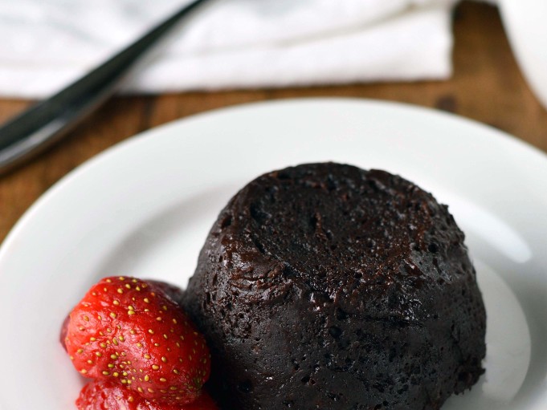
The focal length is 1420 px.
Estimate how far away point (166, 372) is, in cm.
32.5
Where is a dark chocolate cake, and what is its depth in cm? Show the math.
Location: (338, 306)
Endpoints: (210, 232), (471, 385)
Size in the image = sqrt((471 - 210)^2 + (385 - 232)^2) = 303 px
Physical size: about 7.3 cm
Distance = focal length * physical size / size in the image = 1420 * 7.3 / 303 = 34.2 cm
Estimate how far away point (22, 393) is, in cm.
33.7
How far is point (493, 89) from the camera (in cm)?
49.5
